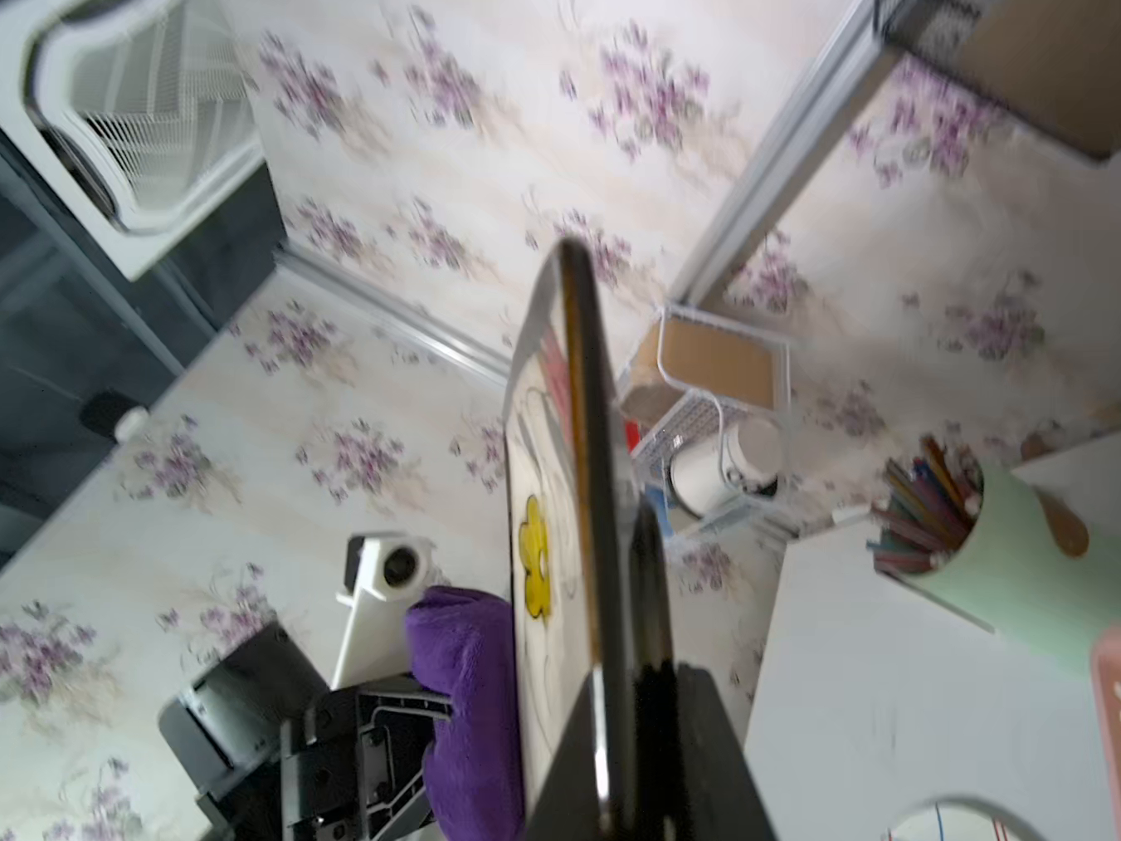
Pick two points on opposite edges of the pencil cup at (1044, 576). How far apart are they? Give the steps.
True size ≈ 9.4 cm
Edge pixels: (1009, 636), (1078, 520)
Size in the image = √((1078 − 1009)² + (636 − 520)²) = 135 px
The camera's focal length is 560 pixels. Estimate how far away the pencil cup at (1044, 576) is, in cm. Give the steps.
Distance from the camera = focal length × true size ÷ size in the image = 560 × 9.4 ÷ 135 = 39.0 cm
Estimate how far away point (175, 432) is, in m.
0.741
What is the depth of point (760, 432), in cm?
56.3
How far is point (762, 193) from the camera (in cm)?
46.0
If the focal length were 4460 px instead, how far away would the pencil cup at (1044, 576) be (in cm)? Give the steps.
Distance from the camera = focal length × true size ÷ size in the image = 4460 × 9.4 ÷ 135 = 310.5 cm
